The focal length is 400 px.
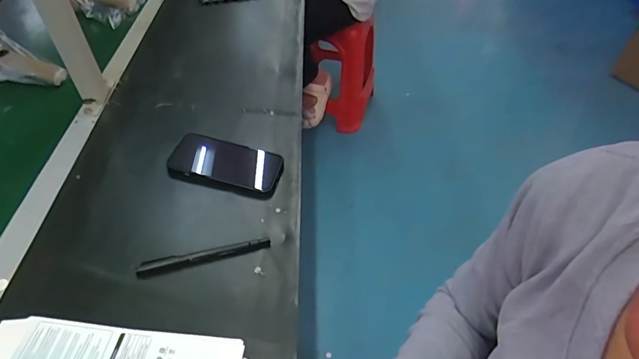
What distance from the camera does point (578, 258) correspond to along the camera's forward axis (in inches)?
9.17

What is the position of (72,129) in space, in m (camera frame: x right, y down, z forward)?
(-0.365, -0.074, 0.594)

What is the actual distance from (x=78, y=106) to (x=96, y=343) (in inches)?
16.11

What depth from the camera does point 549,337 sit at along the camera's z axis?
25.0 centimetres

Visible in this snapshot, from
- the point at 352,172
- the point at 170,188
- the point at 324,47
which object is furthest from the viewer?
the point at 352,172

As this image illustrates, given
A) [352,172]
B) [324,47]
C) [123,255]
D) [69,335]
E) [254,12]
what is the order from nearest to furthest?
[69,335] → [123,255] → [254,12] → [324,47] → [352,172]

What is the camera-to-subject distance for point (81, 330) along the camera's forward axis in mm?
359

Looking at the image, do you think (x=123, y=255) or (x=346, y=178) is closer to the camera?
(x=123, y=255)

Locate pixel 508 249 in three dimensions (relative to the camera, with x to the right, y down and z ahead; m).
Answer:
(0.142, 0.053, 0.303)

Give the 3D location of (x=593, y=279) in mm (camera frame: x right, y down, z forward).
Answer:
(154, 56, 226)

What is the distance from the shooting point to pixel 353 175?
1991 millimetres

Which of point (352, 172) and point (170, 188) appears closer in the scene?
point (170, 188)

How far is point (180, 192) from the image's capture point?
1.850 ft

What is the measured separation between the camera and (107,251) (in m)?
0.49

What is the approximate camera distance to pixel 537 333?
0.846ft

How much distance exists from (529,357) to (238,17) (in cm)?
85.1

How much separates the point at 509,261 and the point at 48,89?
0.71 m

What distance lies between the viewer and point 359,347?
3.842 ft

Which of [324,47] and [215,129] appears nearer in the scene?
[215,129]

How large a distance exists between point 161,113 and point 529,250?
533 mm

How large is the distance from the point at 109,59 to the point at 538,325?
2.896ft

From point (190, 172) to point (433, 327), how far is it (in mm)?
355

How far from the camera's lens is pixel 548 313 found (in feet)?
0.83
